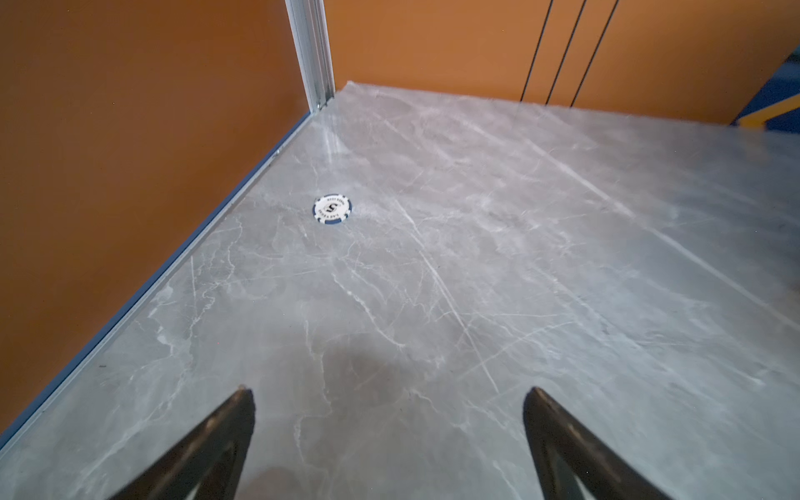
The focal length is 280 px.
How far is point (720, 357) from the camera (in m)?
0.191
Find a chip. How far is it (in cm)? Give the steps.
Location: (331, 208)
Opposite edges: (313, 209), (351, 209)
Apparent size = 351 - 313 = 38 px
Actual size ≈ 3.9 cm
Distance from the camera = focal length × actual size / apparent size = 280 × 3.9 / 38 = 28.7 cm
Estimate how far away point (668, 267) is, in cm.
23.7
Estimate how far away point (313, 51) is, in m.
0.455
